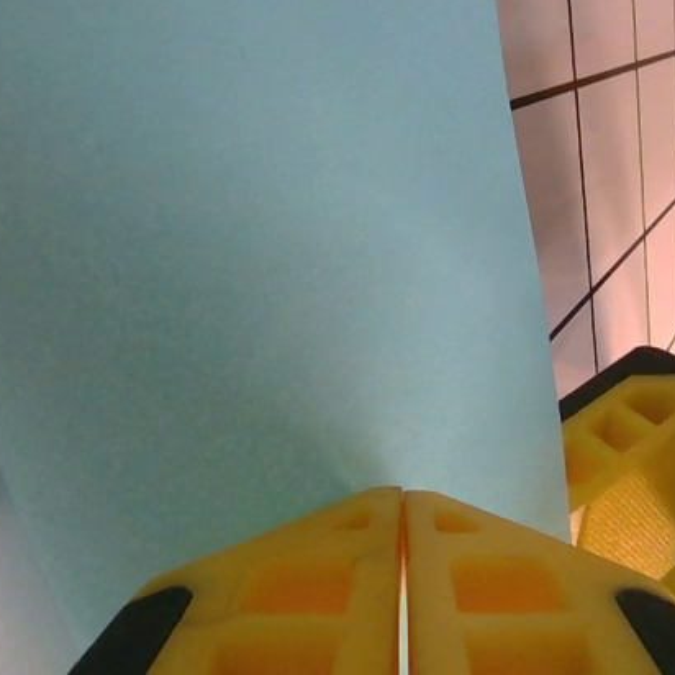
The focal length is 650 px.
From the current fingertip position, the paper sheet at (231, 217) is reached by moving two centimetres left, four centimetres up and one centimetre forward.
